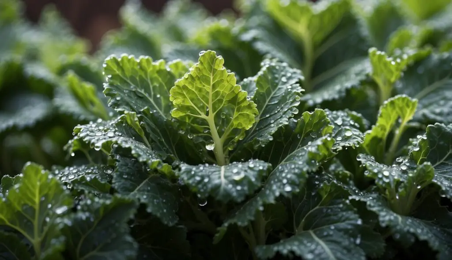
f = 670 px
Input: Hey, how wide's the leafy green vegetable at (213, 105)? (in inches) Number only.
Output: 3.0
